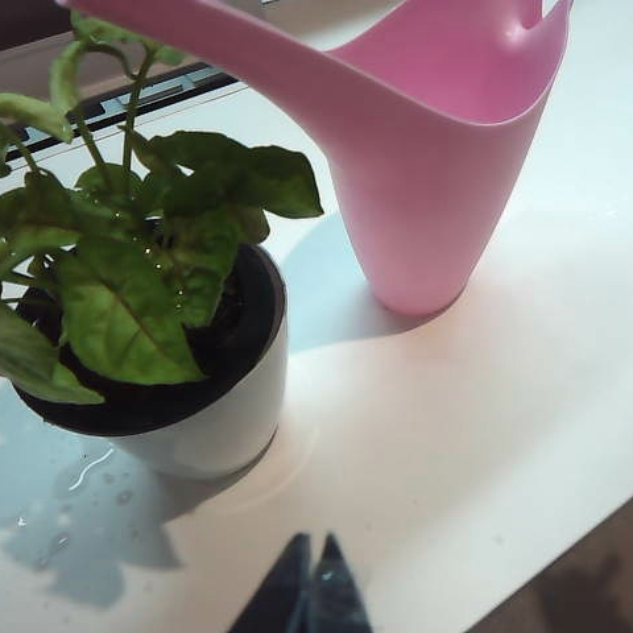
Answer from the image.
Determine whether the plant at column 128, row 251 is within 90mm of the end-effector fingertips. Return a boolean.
false

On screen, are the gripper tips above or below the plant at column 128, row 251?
below

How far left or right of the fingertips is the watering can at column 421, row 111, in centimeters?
right 2.8cm

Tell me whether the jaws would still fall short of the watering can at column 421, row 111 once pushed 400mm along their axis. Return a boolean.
false

